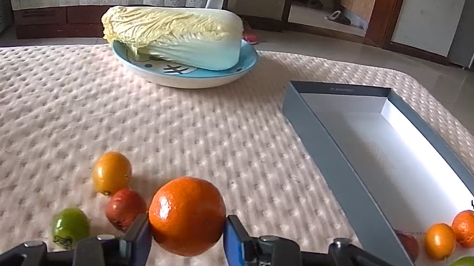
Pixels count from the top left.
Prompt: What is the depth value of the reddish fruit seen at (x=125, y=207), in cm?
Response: 22.5

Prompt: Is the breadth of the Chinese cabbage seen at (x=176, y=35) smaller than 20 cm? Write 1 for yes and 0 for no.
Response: 1

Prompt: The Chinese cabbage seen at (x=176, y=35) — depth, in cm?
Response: 40.9

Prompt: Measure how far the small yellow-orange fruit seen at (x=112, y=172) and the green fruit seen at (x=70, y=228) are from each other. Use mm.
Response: 58

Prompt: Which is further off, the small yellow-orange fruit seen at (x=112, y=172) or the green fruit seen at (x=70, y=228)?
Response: small yellow-orange fruit

